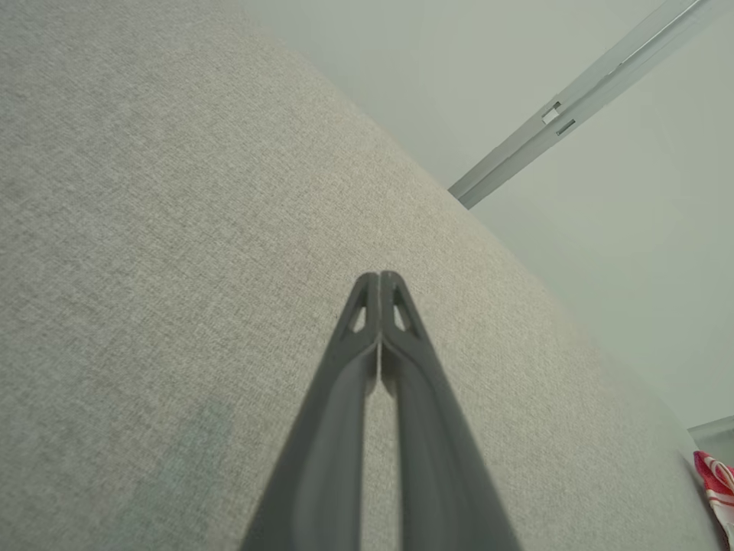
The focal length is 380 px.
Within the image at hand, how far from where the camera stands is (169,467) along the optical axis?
128 millimetres

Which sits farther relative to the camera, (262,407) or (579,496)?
(579,496)

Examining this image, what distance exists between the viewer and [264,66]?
30.5 cm

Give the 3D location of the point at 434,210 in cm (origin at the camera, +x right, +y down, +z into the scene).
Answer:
(6.7, -6.5, 35.9)

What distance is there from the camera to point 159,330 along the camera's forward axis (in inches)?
5.71

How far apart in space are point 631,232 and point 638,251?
0.05 meters

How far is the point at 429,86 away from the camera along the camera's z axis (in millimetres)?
650

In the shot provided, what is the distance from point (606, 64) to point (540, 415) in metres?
0.59

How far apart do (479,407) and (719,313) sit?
0.93 metres

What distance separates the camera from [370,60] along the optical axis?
2.109ft

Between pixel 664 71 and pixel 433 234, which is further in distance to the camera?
pixel 664 71

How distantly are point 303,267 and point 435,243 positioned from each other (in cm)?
14.9

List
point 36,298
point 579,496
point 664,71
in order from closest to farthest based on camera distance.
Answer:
point 36,298
point 579,496
point 664,71

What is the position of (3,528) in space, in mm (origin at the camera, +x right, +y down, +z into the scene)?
(-101, 71, 97)

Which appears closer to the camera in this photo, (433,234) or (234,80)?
(234,80)

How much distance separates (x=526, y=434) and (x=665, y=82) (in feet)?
2.15

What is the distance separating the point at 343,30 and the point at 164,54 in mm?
492

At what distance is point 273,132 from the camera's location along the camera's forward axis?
25.5 cm

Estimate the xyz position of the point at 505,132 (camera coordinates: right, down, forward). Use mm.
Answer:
(258, -268, 673)

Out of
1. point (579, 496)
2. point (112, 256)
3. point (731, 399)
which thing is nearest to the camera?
point (112, 256)

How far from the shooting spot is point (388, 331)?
0.08 m

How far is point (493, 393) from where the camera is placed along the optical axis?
0.841ft

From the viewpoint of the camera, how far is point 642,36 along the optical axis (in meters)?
0.53
